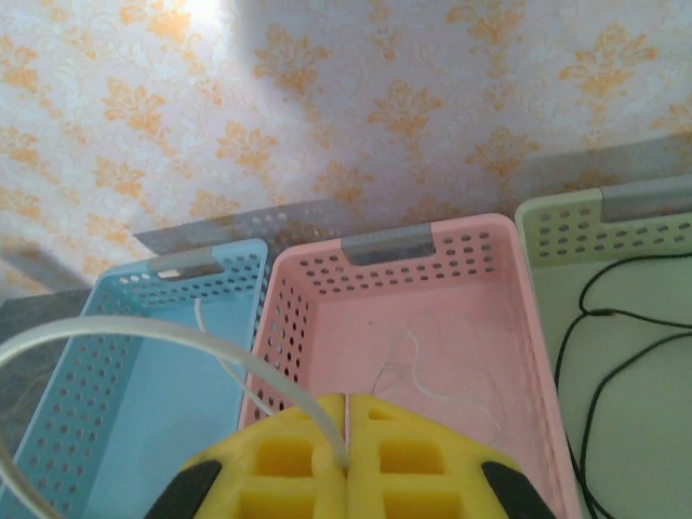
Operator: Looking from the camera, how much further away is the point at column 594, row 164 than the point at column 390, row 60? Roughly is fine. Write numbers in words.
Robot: Six centimetres
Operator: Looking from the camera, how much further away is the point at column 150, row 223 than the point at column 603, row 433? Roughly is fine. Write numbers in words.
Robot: Seventeen centimetres
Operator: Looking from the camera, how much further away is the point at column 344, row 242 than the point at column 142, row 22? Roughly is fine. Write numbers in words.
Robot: Eight centimetres
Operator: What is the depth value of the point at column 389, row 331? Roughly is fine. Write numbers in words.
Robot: Forty centimetres
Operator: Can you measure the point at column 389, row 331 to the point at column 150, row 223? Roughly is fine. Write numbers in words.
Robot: Twenty-nine centimetres
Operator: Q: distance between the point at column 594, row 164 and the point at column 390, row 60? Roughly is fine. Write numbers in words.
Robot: Twenty centimetres
